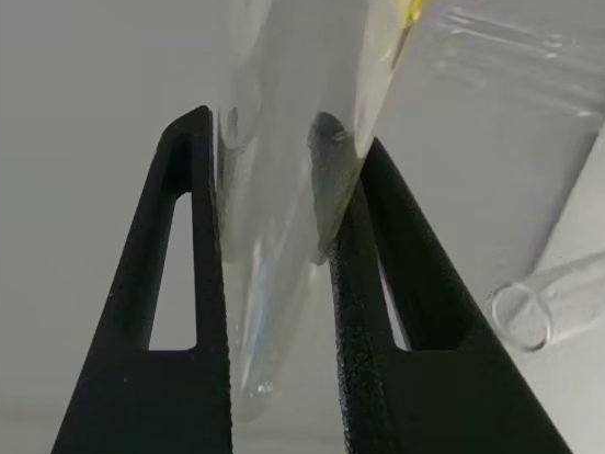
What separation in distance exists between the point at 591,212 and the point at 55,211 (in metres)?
0.32

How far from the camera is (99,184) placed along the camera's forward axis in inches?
16.54

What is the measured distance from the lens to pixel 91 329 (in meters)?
0.48

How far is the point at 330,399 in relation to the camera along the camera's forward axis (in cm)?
55.0

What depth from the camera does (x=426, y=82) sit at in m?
0.41

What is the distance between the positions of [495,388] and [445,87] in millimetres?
357

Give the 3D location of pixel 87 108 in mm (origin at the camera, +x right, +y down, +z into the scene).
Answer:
(-124, -68, 391)

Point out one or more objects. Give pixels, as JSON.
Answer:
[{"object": "clear test tube", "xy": [321, 41]}]

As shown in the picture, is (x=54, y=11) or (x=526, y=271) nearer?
(x=54, y=11)

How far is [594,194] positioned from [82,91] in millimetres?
306

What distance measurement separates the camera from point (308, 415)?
1.827 feet

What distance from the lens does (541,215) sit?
0.48 metres

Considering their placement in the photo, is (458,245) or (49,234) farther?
(458,245)

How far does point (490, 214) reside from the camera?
476 mm

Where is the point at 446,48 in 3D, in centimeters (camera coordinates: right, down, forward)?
(8.0, -10.1, 40.4)

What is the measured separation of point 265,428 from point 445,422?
0.50 metres

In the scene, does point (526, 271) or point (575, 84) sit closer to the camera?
point (575, 84)

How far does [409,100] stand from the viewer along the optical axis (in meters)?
0.42
